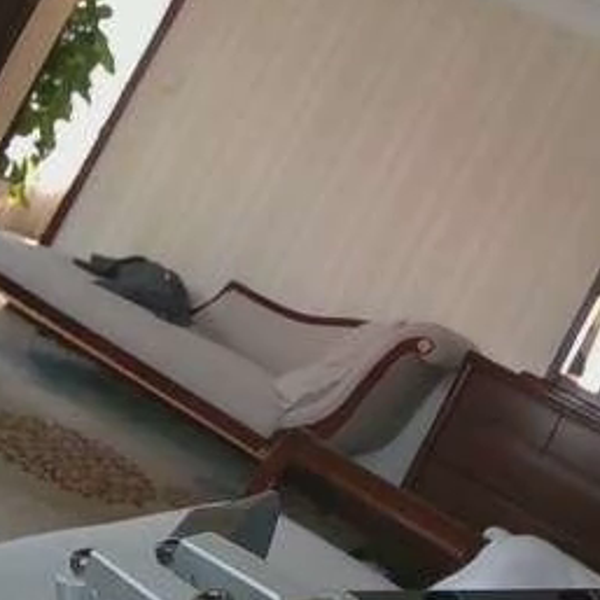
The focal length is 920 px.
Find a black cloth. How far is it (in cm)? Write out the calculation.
Pixel: (134, 276)
Edge pixels: (93, 256), (190, 307)
Apparent size = sqrt((190 - 93)**2 + (307 - 256)**2) = 110 px
Physical size ~ 46.5 cm
Distance from the camera = focal length * physical size / apparent size = 920 * 46.5 / 110 = 388.9 cm
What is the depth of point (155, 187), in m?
4.195
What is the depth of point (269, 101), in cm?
414.5
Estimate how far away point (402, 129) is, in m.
3.995
